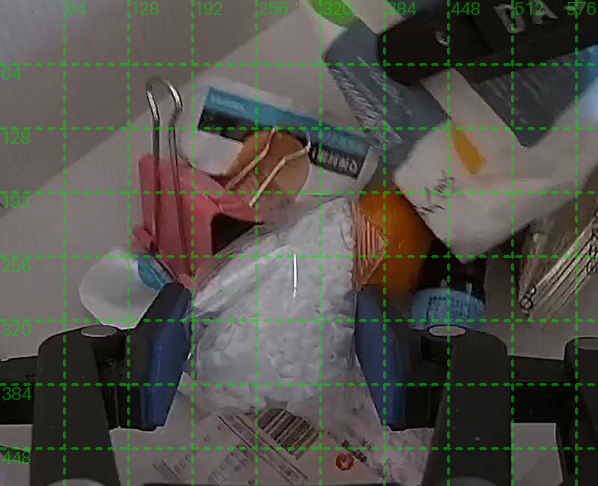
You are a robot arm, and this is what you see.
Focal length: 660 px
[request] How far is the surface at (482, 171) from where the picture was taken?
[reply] 0.162 m
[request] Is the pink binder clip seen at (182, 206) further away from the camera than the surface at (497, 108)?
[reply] yes
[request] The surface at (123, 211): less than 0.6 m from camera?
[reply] yes
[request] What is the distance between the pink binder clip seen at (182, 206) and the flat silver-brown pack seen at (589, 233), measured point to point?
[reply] 0.144 m
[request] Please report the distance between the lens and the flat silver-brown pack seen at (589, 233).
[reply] 0.227 m
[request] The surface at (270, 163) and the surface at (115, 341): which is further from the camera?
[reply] the surface at (270, 163)
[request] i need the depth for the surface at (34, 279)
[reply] 0.235 m
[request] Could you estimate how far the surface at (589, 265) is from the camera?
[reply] 0.224 m
